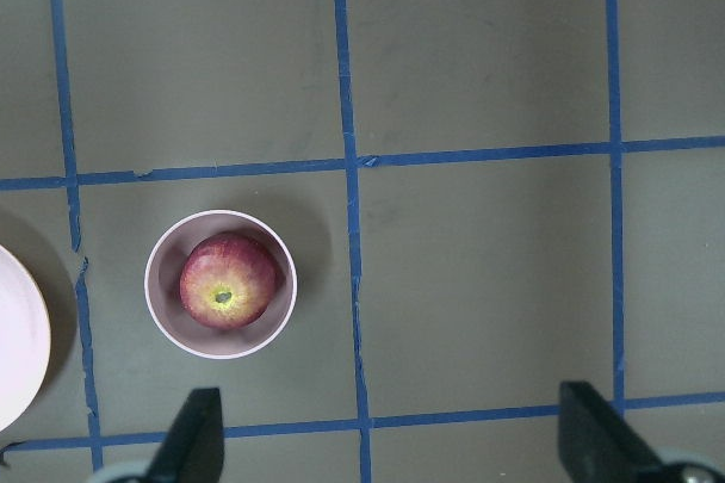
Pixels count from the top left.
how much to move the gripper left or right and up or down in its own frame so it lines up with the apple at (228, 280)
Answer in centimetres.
10.4 cm left / 3.2 cm down.

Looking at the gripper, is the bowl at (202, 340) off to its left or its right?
Left.

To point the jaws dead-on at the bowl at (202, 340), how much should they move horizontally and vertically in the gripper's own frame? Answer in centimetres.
13.3 cm left / 8.9 cm down.

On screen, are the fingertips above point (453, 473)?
Yes.

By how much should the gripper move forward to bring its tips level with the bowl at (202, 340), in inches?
11.2 in.

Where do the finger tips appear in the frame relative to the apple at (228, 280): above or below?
Below.

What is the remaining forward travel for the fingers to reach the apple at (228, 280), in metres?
0.260 m.

